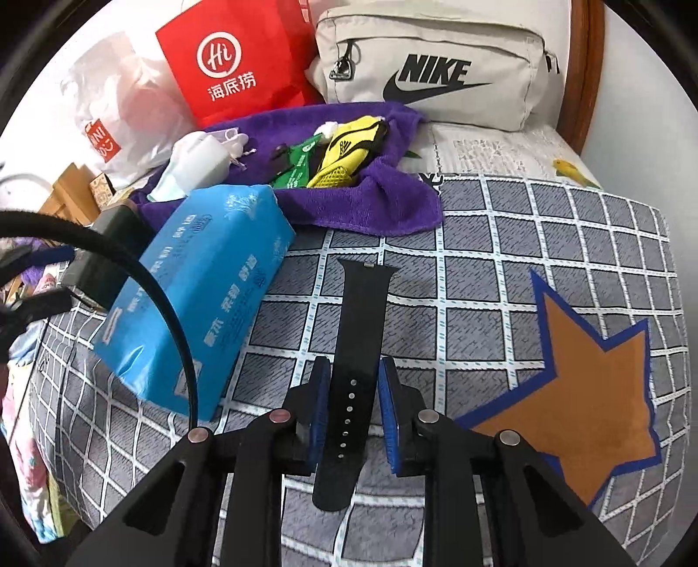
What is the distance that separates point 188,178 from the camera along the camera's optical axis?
18.5cm

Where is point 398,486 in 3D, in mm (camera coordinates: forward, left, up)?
(106, -21, -92)

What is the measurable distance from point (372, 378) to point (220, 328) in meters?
0.09

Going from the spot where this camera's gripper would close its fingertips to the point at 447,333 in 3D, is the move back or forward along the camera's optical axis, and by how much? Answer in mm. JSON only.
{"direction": "forward", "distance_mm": 22}

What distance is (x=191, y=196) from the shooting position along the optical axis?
0.576ft

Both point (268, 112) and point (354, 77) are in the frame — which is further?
point (268, 112)

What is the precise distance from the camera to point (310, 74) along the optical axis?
0.30 meters

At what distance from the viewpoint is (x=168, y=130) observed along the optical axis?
0.33m

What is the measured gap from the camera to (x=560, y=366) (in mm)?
125

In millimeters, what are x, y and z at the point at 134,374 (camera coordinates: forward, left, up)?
(101, 115, -40)

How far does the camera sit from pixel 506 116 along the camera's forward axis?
10.32 inches

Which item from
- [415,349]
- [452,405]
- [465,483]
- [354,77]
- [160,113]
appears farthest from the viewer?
[160,113]

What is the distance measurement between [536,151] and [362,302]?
328mm

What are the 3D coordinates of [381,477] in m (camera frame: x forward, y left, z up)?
(0.110, -0.013, -0.088)

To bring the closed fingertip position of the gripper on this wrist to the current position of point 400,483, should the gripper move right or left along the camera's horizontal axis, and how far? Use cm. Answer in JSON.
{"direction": "right", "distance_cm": 2.1}

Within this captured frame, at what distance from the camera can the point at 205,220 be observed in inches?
5.82

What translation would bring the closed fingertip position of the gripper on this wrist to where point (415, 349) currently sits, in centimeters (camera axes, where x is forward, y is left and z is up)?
(1.9, -3.4, 0.7)

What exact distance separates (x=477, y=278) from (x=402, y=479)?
130 mm

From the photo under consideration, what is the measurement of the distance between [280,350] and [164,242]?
0.362ft

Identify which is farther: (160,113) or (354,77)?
(160,113)

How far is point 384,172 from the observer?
175 millimetres

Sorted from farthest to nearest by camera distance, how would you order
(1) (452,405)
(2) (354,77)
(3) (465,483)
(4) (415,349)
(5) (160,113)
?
(5) (160,113), (2) (354,77), (4) (415,349), (1) (452,405), (3) (465,483)

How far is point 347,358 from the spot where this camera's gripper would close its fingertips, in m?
0.02

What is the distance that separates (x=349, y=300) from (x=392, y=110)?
270 mm

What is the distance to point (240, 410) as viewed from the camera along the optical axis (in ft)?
0.46

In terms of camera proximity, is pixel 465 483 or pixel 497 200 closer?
pixel 465 483

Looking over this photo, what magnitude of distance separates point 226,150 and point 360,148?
0.12 meters
